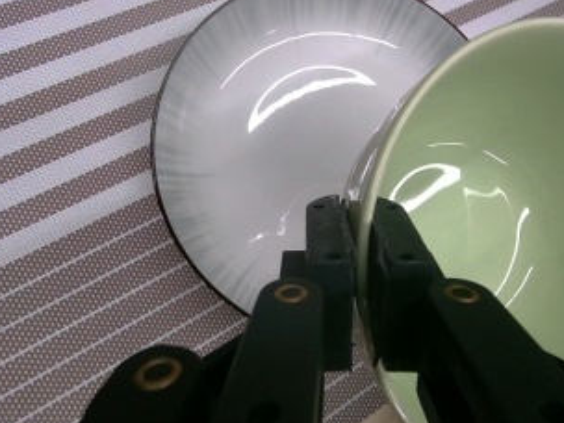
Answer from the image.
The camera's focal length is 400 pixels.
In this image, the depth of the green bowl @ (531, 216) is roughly 17.6 cm.
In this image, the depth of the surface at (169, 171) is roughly 20.4 cm.
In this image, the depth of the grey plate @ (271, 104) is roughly 22.8 cm.
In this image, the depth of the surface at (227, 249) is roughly 20.6 cm.
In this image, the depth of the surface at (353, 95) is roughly 24.5 cm.
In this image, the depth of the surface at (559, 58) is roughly 12.2 cm.
